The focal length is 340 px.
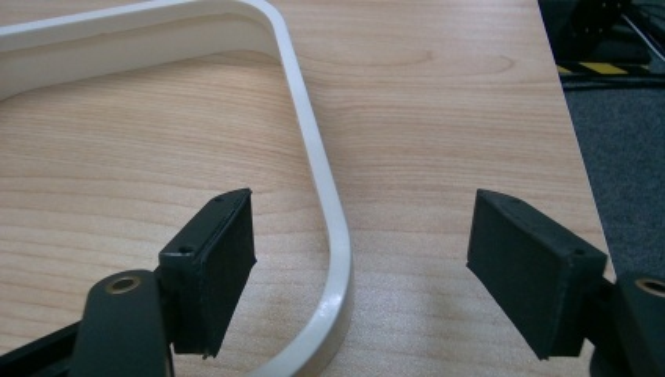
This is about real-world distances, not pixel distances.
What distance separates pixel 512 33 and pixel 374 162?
12.0 cm

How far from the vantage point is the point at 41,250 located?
0.438ft

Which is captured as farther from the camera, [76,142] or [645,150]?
[645,150]

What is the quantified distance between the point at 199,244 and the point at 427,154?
0.369 ft

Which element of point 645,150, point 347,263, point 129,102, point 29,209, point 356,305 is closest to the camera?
point 347,263

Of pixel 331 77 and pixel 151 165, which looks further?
pixel 331 77

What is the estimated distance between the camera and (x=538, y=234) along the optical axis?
2.86 inches

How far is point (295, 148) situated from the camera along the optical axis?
155mm

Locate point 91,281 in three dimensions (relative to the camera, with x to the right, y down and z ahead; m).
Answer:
(-0.090, 0.035, 0.126)

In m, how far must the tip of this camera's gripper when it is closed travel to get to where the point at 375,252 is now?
0.026

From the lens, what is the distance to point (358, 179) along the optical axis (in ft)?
0.479

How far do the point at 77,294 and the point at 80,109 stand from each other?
0.099 m

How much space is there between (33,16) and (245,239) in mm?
244

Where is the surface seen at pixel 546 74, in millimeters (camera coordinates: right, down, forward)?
(110, -58, 173)

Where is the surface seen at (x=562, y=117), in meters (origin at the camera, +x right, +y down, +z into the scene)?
(0.109, -0.034, 0.160)

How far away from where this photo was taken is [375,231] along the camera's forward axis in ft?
0.440

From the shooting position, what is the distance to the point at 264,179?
0.482ft

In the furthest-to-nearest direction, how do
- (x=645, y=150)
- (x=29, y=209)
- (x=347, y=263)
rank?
1. (x=645, y=150)
2. (x=29, y=209)
3. (x=347, y=263)

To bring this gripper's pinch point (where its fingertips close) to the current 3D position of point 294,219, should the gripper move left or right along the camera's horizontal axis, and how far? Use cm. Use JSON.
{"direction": "left", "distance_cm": 2.4}

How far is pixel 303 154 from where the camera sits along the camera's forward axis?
15.3cm

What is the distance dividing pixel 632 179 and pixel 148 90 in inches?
41.58

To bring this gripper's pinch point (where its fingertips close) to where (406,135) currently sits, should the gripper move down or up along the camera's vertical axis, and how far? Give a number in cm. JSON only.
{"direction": "up", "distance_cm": 3.1}

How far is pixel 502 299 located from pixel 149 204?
134 millimetres

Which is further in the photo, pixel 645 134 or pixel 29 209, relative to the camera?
pixel 645 134

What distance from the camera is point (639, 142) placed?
0.877m

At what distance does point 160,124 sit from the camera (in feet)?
0.541

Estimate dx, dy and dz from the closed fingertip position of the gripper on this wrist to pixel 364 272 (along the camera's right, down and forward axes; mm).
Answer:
(3, 25, 14)
